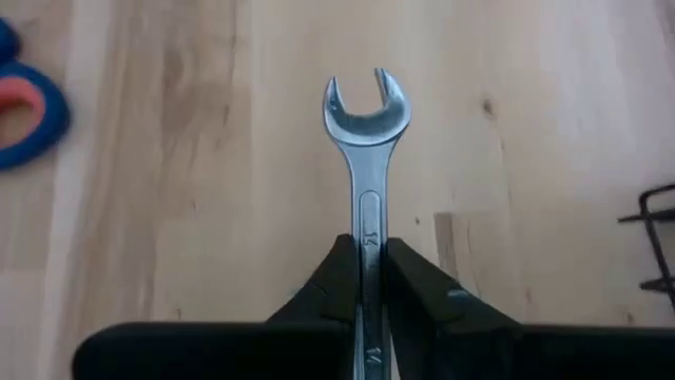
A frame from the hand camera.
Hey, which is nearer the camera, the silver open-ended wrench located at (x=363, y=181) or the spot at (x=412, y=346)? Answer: The spot at (x=412, y=346) is closer.
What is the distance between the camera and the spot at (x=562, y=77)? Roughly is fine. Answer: Around 0.20 metres.
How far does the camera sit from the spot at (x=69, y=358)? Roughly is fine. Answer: 0.14 metres from the camera.
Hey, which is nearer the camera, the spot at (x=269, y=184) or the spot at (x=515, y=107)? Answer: That's the spot at (x=269, y=184).
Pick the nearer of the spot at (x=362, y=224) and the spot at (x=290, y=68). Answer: The spot at (x=362, y=224) is closest.
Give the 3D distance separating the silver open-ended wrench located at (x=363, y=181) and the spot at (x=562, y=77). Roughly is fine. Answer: It's about 0.18 metres.
